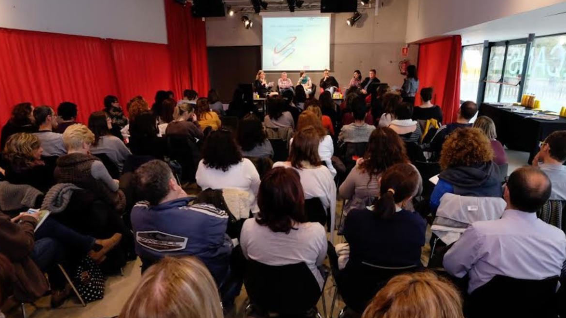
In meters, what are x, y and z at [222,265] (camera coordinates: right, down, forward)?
(-0.34, 0.60, 1.91)

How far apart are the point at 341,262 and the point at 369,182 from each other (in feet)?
2.51

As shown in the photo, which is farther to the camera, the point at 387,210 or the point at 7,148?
the point at 7,148

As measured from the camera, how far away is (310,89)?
31.8ft

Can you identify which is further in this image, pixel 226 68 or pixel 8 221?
pixel 226 68

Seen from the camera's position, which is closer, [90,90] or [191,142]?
[191,142]

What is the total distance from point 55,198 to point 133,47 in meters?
5.89

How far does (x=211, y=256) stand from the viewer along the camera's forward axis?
1.83m

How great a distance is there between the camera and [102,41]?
20.8 ft

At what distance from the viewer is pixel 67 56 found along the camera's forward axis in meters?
5.52

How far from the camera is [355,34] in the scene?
10569mm

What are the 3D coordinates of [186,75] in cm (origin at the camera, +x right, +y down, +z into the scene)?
(-281, -242, 986)

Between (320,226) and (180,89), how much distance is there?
8.59m

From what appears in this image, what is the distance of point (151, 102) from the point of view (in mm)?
8051

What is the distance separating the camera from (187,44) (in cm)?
994

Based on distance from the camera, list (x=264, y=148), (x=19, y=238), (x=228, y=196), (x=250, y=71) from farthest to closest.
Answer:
(x=250, y=71)
(x=264, y=148)
(x=228, y=196)
(x=19, y=238)

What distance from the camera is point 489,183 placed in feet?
7.43

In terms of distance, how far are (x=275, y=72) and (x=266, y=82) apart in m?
0.41

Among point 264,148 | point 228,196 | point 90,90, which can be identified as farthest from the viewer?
point 90,90

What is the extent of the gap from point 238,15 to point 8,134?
862cm

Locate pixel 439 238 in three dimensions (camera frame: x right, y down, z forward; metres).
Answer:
(1.00, 0.51, 2.16)

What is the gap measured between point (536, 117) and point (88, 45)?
7401 millimetres

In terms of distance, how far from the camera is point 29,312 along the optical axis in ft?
7.91
